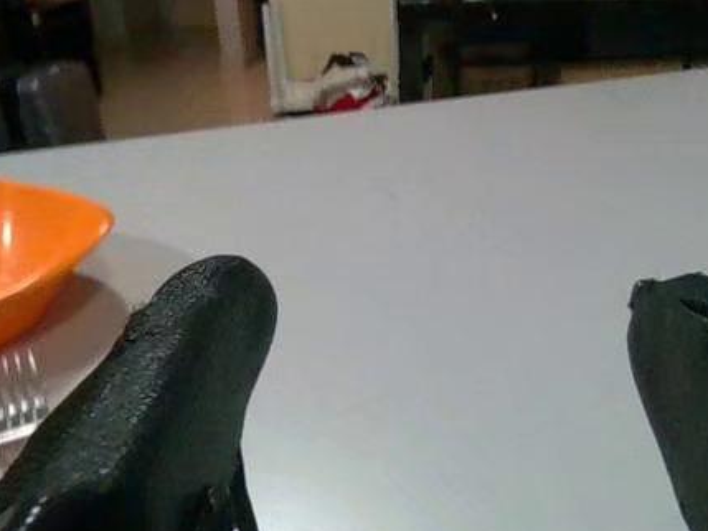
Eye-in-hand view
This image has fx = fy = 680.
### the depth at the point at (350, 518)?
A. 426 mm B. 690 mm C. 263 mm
C.

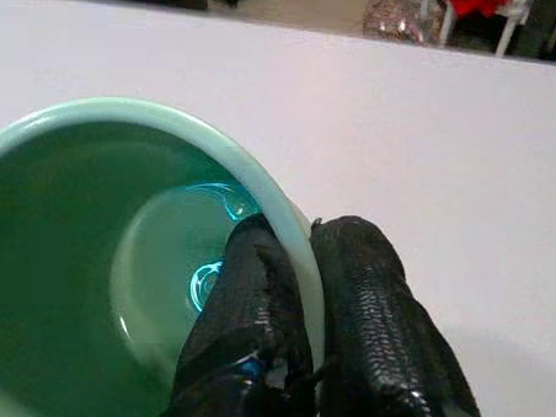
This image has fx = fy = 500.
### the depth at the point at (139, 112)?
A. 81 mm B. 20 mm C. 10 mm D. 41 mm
A.

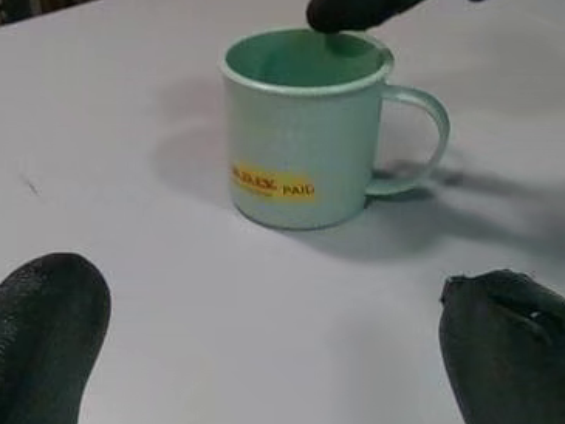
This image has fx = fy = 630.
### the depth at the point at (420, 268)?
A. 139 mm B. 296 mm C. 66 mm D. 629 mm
B.

